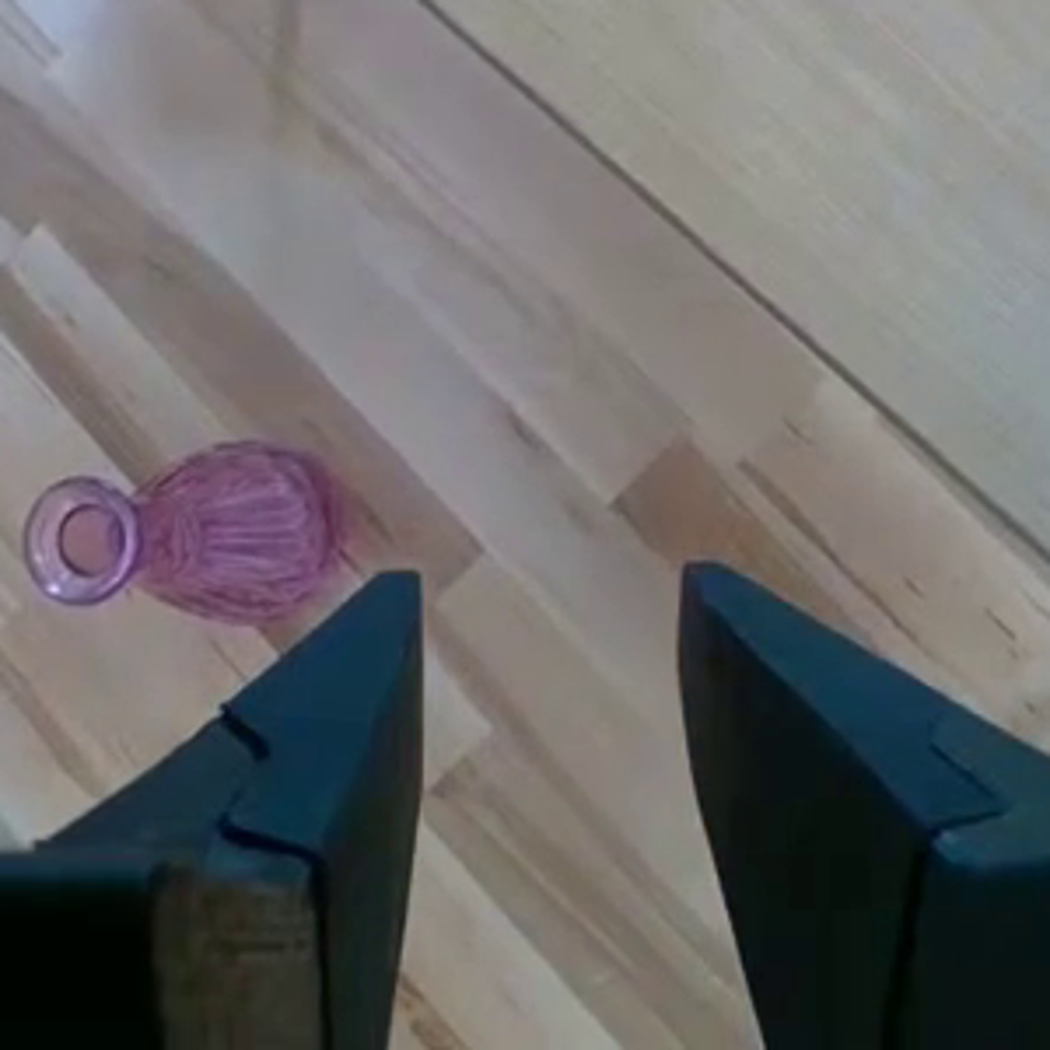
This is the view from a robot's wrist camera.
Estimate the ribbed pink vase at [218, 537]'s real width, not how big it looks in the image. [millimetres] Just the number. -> 46
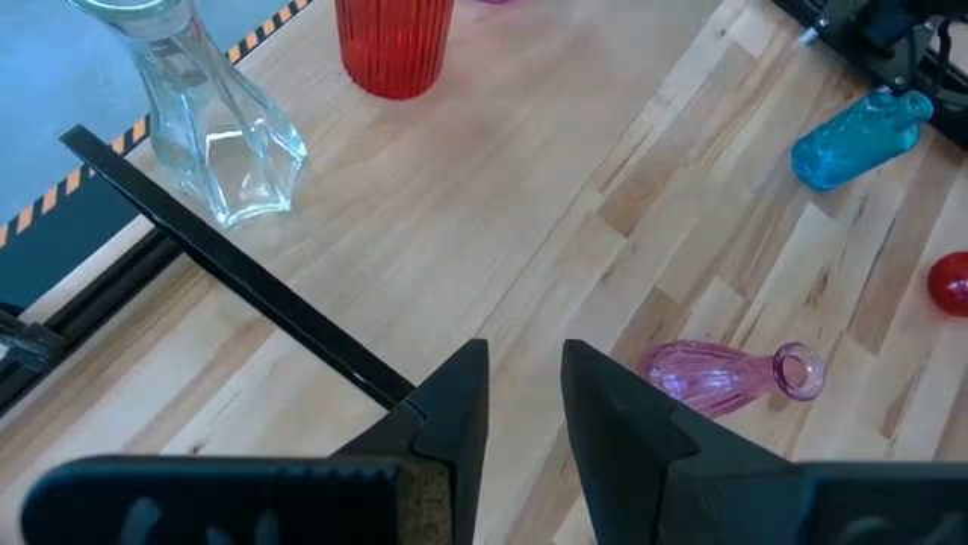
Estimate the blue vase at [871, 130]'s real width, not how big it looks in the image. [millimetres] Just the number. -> 58
